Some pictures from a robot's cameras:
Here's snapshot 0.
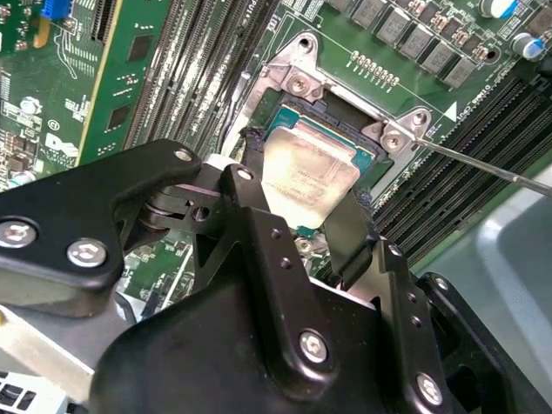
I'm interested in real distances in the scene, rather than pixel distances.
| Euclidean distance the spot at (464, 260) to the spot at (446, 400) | 12 centimeters |
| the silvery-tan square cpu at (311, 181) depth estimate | 15 centimeters |
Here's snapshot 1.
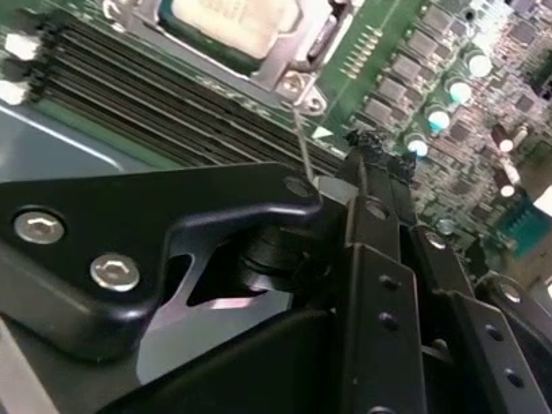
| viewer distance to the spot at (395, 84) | 20 centimeters |
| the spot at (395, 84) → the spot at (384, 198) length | 9 centimeters |
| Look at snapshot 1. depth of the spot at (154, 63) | 22 centimeters |
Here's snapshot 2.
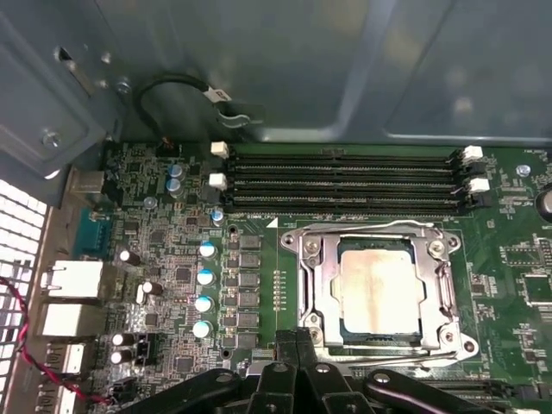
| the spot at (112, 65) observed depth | 15 centimeters |
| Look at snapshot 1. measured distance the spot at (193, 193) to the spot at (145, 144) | 15 centimeters |
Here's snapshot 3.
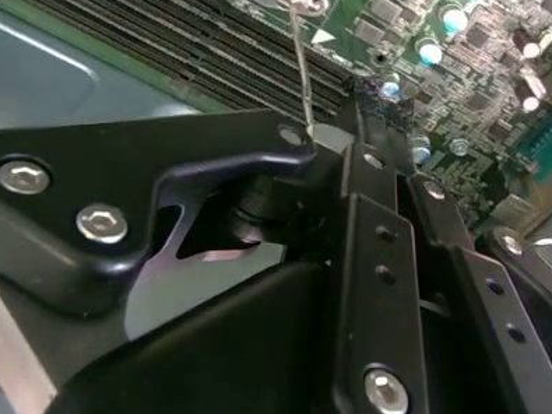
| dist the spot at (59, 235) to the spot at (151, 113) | 16 centimeters |
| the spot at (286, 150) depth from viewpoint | 11 centimeters |
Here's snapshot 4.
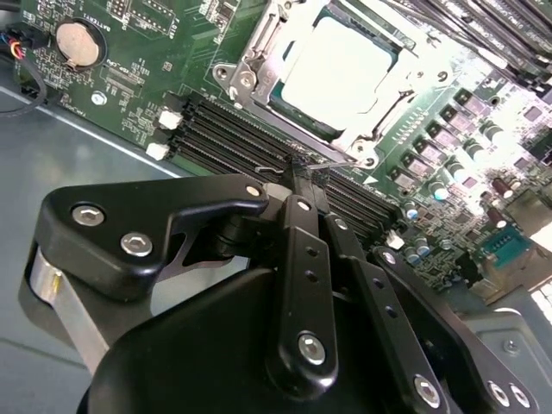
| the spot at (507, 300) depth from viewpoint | 21 centimeters |
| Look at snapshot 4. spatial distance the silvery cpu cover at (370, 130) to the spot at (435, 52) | 5 centimeters |
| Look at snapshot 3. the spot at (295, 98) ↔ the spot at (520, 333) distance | 15 centimeters |
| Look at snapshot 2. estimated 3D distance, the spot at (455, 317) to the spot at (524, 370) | 4 centimeters |
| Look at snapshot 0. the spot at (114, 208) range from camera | 7 centimeters |
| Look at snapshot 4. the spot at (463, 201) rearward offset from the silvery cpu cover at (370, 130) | 3 centimeters |
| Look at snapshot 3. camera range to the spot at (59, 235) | 7 centimeters |
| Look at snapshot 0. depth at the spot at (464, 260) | 17 centimeters |
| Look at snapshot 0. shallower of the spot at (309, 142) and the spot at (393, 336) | the spot at (393, 336) |
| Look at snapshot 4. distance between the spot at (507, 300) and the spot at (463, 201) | 7 centimeters |
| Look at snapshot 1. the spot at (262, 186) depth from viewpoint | 11 centimeters |
